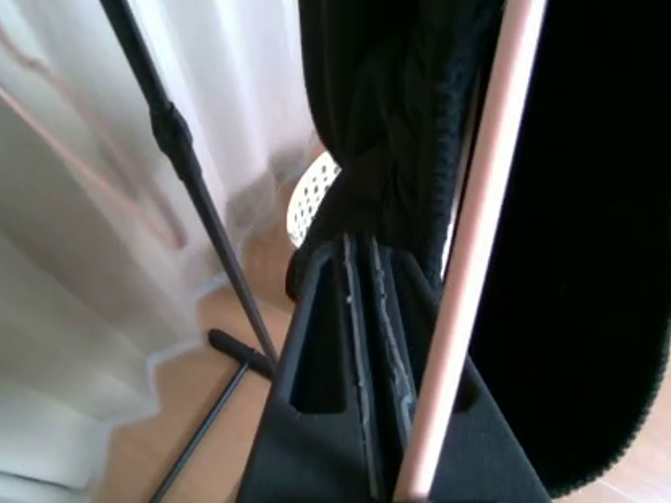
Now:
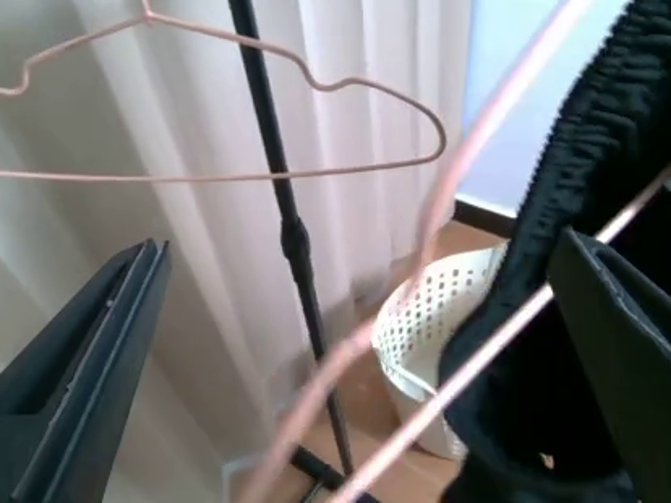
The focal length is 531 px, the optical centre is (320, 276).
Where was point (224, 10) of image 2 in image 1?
out of view
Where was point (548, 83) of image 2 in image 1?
out of view
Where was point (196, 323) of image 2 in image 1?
[84, 222]
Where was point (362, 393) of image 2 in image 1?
[284, 272]
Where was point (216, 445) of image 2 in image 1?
[134, 340]
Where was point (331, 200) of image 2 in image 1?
[231, 64]
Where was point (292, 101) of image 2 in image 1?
out of view
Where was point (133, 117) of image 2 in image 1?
out of view
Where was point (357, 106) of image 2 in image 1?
out of view
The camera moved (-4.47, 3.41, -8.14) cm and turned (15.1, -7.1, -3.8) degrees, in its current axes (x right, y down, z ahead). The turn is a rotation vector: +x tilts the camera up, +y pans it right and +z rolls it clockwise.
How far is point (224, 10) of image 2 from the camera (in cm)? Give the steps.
Match in image 1: out of view, so can't triangulate
Depth ≈ 74.0 cm
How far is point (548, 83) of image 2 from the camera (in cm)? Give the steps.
Match in image 1: out of view, so can't triangulate
Depth ≈ 134.6 cm
